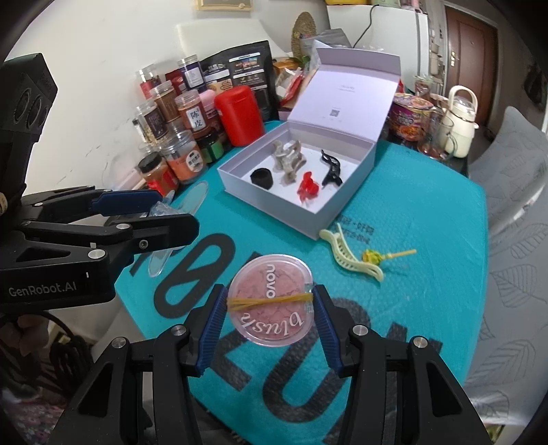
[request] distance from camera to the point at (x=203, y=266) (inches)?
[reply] ~12.7 in
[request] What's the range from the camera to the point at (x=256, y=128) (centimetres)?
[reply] ~50.0 cm
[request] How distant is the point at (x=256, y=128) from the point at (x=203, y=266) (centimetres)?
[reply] ~37.7 cm
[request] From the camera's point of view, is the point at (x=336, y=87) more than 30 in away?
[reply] No
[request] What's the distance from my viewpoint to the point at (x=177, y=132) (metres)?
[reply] ~0.454 m
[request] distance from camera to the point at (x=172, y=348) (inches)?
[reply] ~2.5 in
